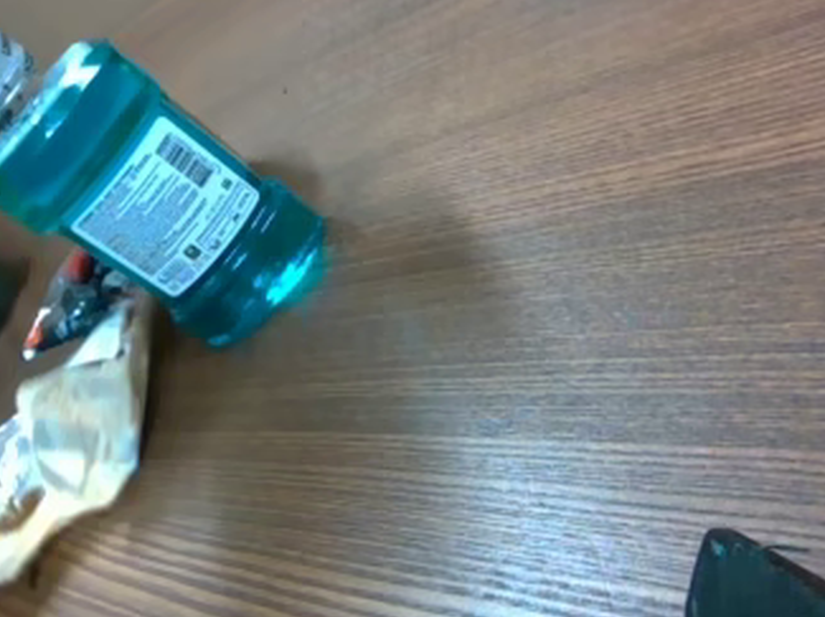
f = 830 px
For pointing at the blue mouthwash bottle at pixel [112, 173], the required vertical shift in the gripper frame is down.
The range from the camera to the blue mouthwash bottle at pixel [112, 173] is 317 millimeters.
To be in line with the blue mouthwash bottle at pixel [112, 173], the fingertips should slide 71 millimeters to the left.
